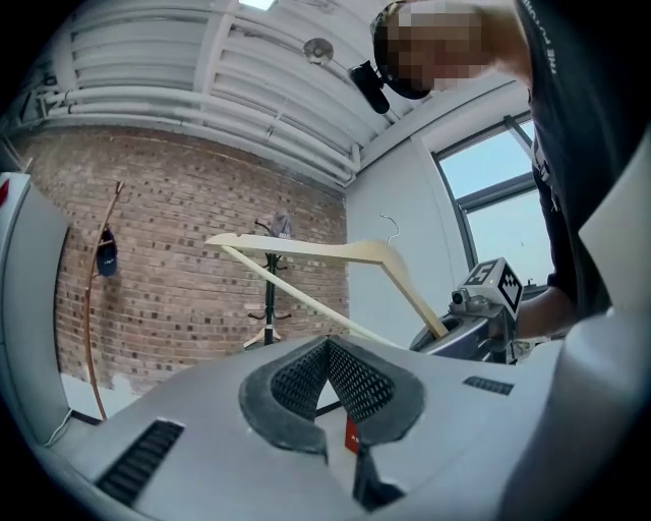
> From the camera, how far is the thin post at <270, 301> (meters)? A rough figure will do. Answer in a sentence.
From where the picture was taken, the thin post at <270, 301> is about 0.9 m away.
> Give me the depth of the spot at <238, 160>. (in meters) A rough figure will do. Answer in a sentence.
The z-distance from the camera to the spot at <238, 160> is 1.2 m.
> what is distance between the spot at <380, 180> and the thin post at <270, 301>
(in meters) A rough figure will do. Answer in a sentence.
The actual distance between the spot at <380, 180> and the thin post at <270, 301> is close to 1.6 m.
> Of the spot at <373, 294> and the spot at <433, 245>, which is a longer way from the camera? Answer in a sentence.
Out of the spot at <373, 294> and the spot at <433, 245>, the one further from the camera is the spot at <373, 294>.
